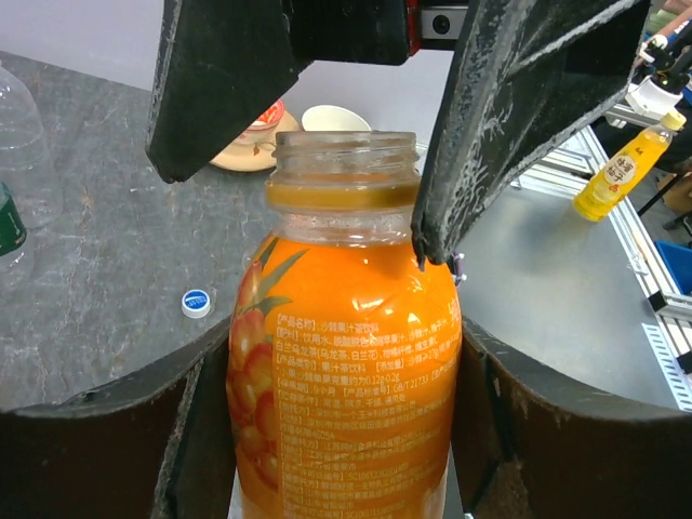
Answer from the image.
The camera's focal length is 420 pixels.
What's the distance from my viewpoint to the bottle @ x=344, y=345?
A. 0.088 metres
B. 0.194 metres
C. 0.018 metres
D. 0.040 metres
A
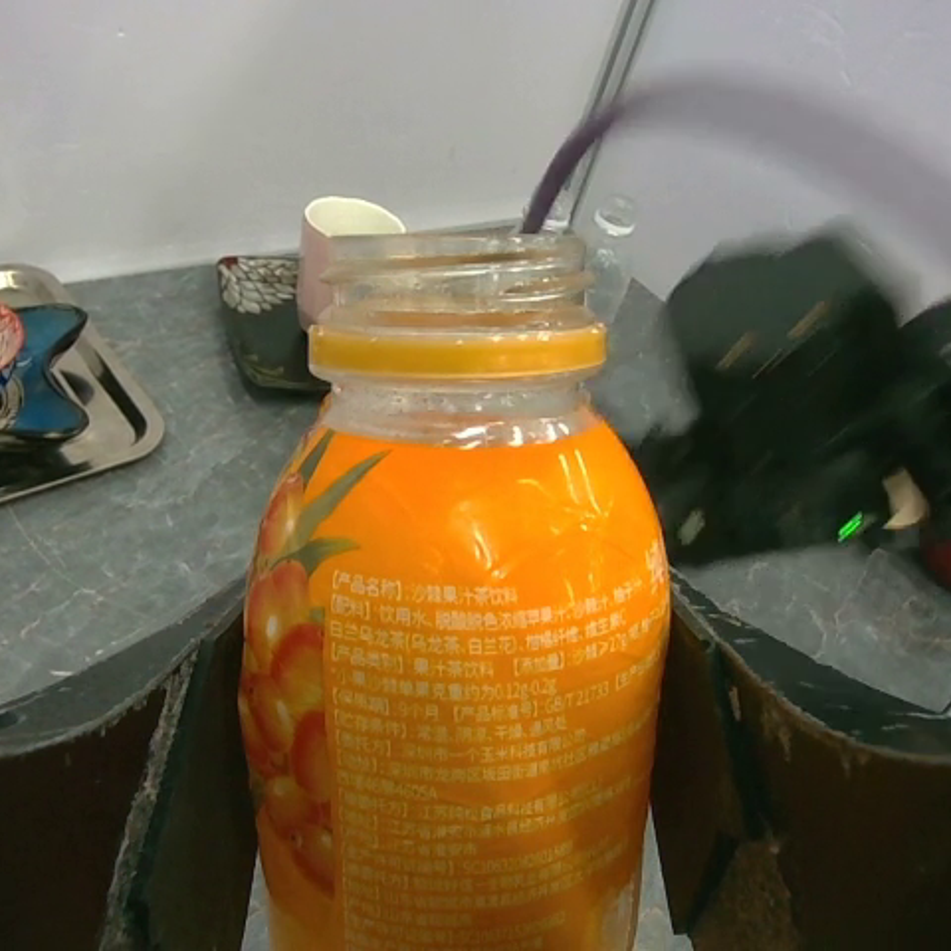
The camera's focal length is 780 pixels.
What's the distance from my viewpoint to the bottle @ x=456, y=613?
A. 0.088 metres
B. 0.042 metres
A
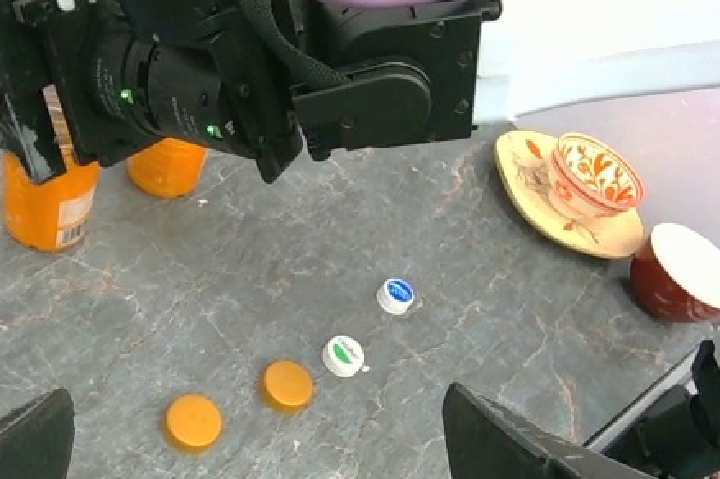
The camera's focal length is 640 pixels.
What's the distance from my viewpoint to the bottle @ x=46, y=215?
A. 0.447 metres
B. 0.225 metres
C. 0.114 metres
D. 0.887 metres
A
